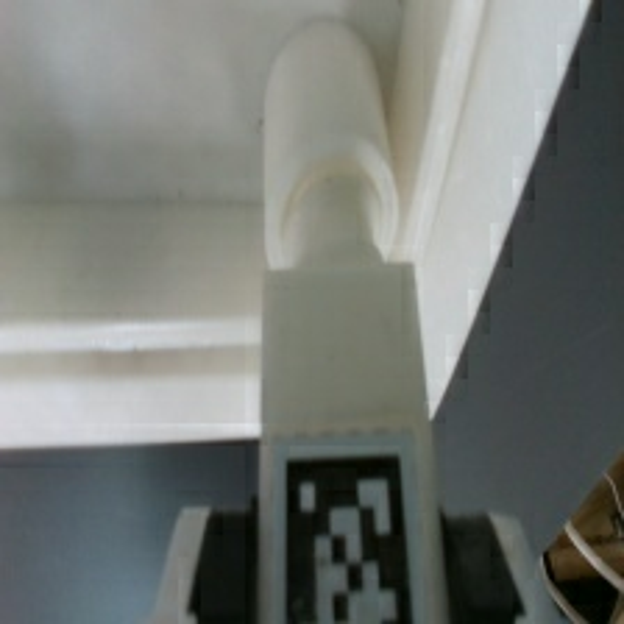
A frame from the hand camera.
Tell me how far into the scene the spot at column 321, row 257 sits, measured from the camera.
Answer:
8.2 centimeters.
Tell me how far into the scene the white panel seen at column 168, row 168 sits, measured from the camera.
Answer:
12.6 centimeters.
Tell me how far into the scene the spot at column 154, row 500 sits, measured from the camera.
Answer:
21.8 centimeters.
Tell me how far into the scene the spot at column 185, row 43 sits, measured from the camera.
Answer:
11.1 centimeters.
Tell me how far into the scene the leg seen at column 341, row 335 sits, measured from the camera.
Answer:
7.4 centimeters.
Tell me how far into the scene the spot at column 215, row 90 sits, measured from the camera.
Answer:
11.7 centimeters.
